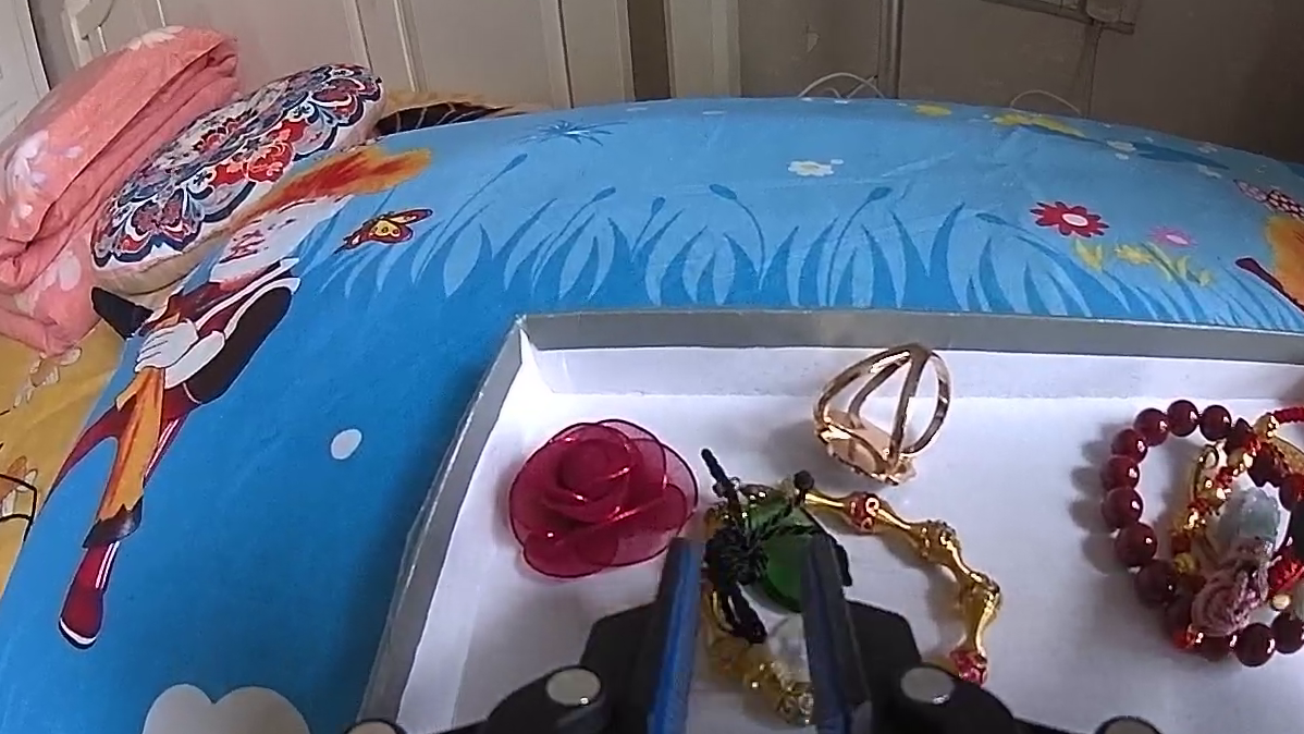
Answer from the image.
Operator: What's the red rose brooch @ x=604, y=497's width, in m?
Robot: 0.048m, roughly.
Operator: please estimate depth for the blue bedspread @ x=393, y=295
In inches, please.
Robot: The blue bedspread @ x=393, y=295 sits about 9.8in away.
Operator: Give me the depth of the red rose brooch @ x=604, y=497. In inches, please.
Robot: 6.0in, roughly.
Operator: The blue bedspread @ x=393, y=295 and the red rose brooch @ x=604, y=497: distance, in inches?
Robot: I get 6.4in.
